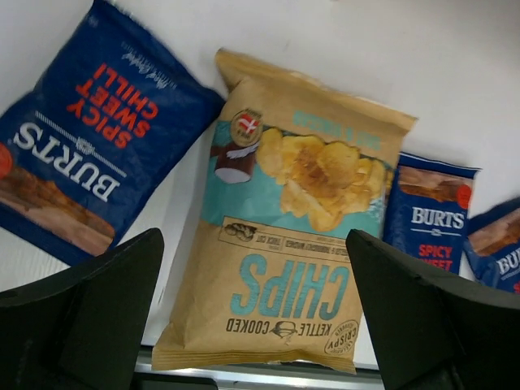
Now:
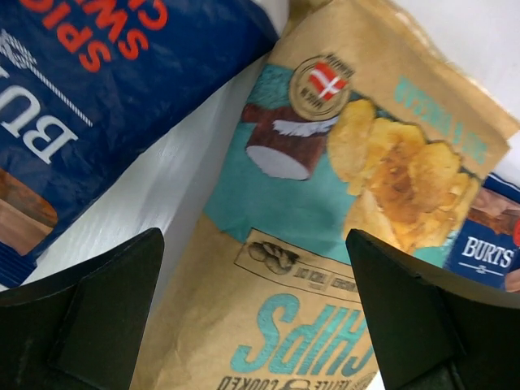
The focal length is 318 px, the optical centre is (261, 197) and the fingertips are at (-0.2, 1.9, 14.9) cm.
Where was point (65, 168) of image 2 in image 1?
[115, 202]
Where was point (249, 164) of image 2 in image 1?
[217, 180]
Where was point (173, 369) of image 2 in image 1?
[194, 316]
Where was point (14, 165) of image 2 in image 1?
[89, 205]
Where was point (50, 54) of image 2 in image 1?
[101, 144]
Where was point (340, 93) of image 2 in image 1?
[257, 128]
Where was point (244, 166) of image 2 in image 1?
[215, 182]
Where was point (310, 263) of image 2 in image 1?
[265, 231]
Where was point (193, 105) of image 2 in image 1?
[181, 153]
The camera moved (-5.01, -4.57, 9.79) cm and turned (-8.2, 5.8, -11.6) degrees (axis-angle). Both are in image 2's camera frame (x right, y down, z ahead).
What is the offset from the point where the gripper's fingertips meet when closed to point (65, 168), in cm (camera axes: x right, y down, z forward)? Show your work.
Match in image 1: (115, 202)
Lens distortion: small
Corrected for the turn = (115, 202) rotated by (8.2, -5.8, 11.6) degrees = (78, 120)
Disparity in y = 120 - 168 = -48 px
Pixels from centre = 120 - 197 = -77 px
Depth = (focal length × move down - pixels from centre × move ahead) / disparity = (318 × (-4.57) - (-77) × 9.79) / (-48) = (-1453.26 - (-753.83)) / (-48) = -699.43 / (-48) = 14.6 cm
Right of the camera = (x - centre x) × depth / focal length = (65 - 261) × 14.6 / 318 = -9.0 cm
Down from the camera = (y - centre y) × depth / focal length = (168 - 197) × 14.6 / 318 = -1.3 cm
From the fingertips = (right, down, depth) - fingertips = (-9.0, -1.3, 14.6) - (-0.2, 1.9, 14.9) = (-8.8, -3.2, -0.3) cm
Is that point where the fingertips would close? no
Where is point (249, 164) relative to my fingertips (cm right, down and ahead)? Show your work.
Match in image 1: (217, 180)
Lens distortion: small
Corrected for the turn = (217, 180) rotated by (8.2, -5.8, 11.6) degrees = (192, 121)
Disparity in x = 192 - 249 = -57 px
Pixels from centre = 192 - 261 = -69 px
Depth = (focal length × move right - pixels from centre × move ahead) / disparity = (318 × (-5.01) - (-69) × 9.79) / (-57) = (-1593.18 - (-675.51)) / (-57) = -917.67 / (-57) = 16.1 cm
Right of the camera = (x - centre x) × depth / focal length = (249 - 261) × 16.1 / 318 = -0.6 cm
Down from the camera = (y - centre y) × depth / focal length = (164 - 197) × 16.1 / 318 = -1.7 cm
From the fingertips = (right, down, depth) - fingertips = (-0.6, -1.7, 16.1) - (-0.2, 1.9, 14.9) = (-0.4, -3.6, 1.2) cm
Is that point where the fingertips would close? no
